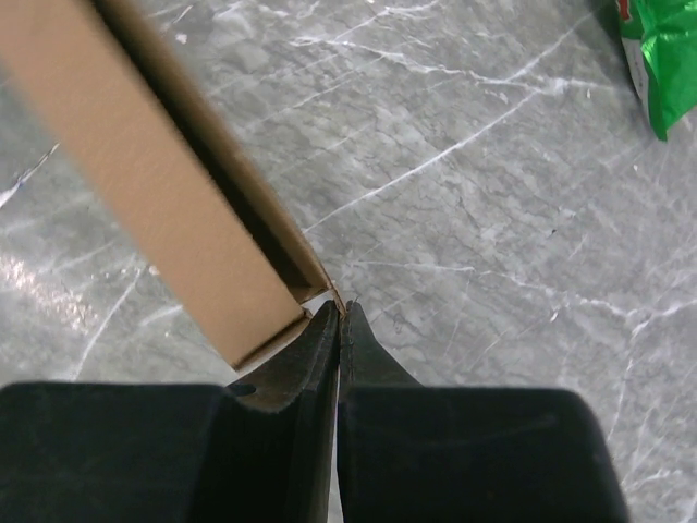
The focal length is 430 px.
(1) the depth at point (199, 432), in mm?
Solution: I'd estimate 32 mm.
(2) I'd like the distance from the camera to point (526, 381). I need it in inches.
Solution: Around 13.0 in.
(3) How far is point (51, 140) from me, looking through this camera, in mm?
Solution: Point (51, 140) sits about 238 mm away.
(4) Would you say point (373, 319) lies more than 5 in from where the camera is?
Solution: yes
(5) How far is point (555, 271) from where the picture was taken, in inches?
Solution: Approximately 13.4 in.
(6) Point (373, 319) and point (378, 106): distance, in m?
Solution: ~0.147 m
